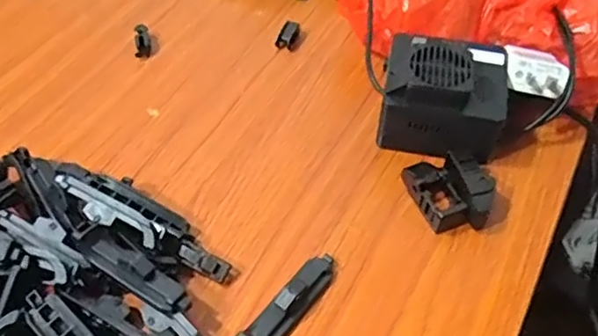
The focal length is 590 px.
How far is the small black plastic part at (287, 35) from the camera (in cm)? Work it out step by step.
Edges: (295, 21), (279, 49)
True size ≈ 2.5 cm
Apparent size = √((295 - 279)² + (49 - 21)²) = 32 px
Depth = focal length · true size / apparent size = 590 · 2.5 / 32 = 46.1 cm
